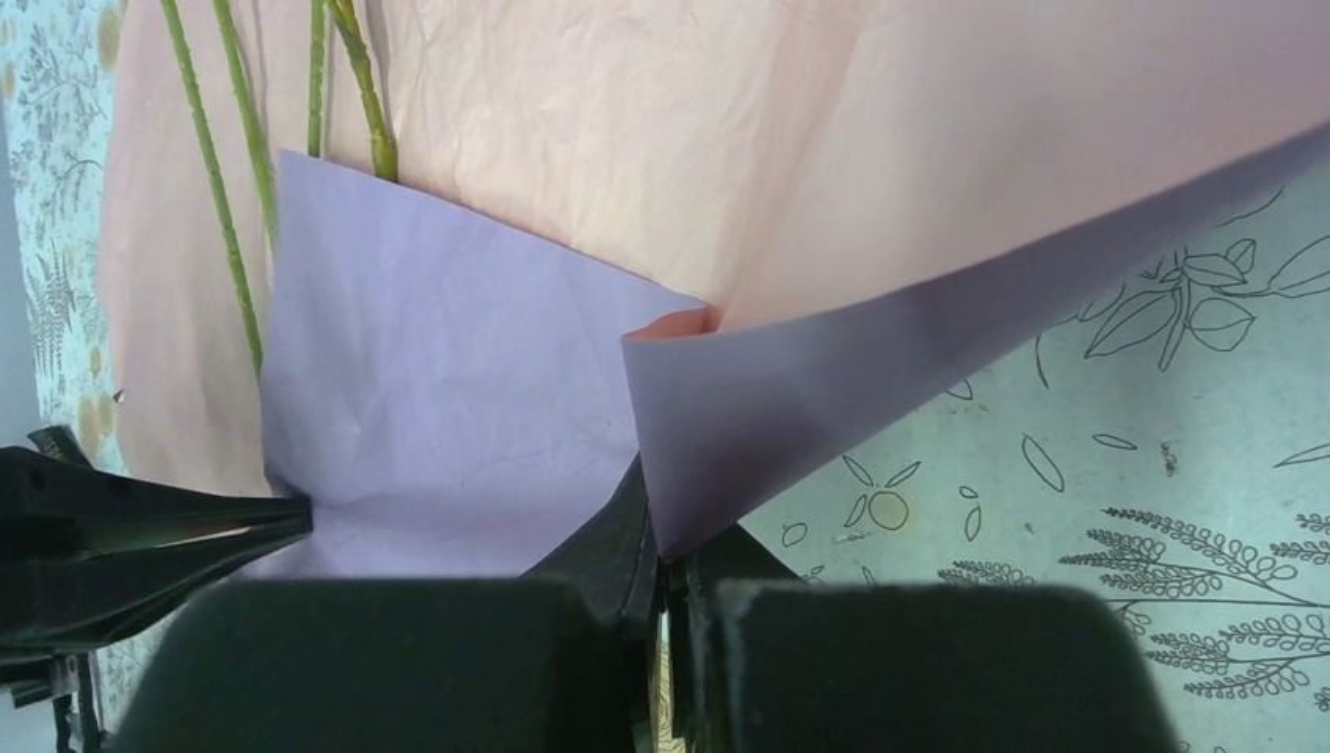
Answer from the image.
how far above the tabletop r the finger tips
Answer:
37 millimeters
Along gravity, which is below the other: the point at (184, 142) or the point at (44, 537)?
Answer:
the point at (184, 142)
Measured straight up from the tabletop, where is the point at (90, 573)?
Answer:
90 millimeters
